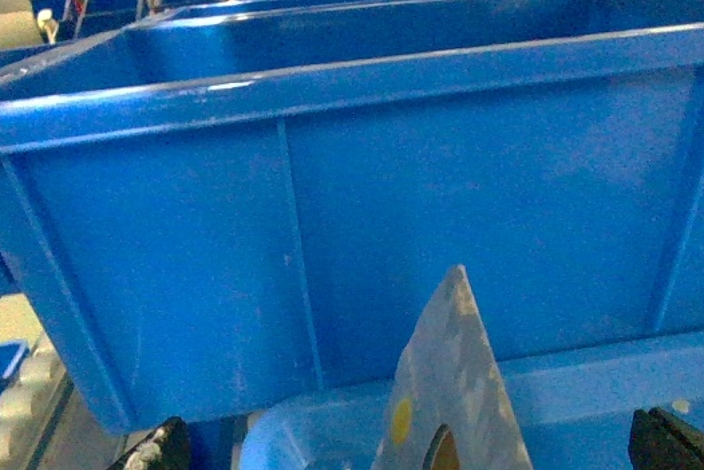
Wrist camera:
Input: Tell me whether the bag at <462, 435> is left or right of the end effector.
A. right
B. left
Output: A. right
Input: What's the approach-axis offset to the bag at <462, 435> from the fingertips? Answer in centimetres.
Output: 1.2 cm
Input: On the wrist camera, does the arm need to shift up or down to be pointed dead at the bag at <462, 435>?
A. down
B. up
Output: A. down
